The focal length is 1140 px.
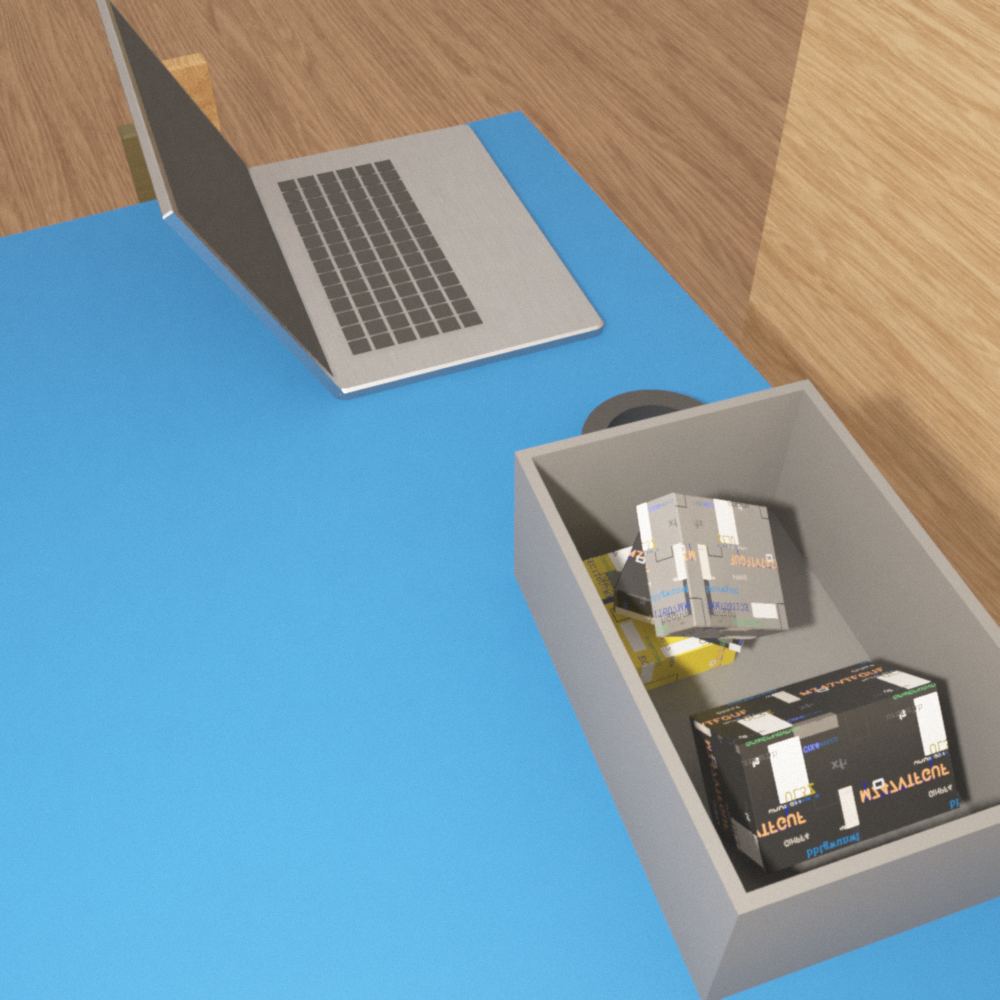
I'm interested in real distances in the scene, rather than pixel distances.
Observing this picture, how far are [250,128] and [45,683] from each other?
7.580 ft

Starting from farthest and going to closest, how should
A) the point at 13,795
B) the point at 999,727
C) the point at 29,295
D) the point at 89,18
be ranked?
the point at 89,18
the point at 29,295
the point at 13,795
the point at 999,727

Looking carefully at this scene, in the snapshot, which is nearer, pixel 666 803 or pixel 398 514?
pixel 666 803

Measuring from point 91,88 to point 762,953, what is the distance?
9.559 ft

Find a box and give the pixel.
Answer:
(711,568)

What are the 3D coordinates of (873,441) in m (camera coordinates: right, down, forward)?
(0.464, -0.073, 1.414)

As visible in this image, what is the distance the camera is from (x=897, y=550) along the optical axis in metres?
0.666

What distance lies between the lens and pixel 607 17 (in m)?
3.148

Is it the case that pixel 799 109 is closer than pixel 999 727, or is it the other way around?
pixel 999 727

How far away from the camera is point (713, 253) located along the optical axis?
242.8 centimetres

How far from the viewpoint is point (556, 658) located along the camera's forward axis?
72.0cm

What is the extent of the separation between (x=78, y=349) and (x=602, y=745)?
0.560 metres

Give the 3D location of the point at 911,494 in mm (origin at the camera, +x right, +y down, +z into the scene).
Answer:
(497, -7, 1377)

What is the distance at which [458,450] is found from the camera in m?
0.859

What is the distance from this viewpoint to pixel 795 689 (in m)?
0.647

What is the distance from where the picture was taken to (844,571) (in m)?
0.733

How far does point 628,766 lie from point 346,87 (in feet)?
8.589

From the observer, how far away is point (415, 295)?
0.962 meters
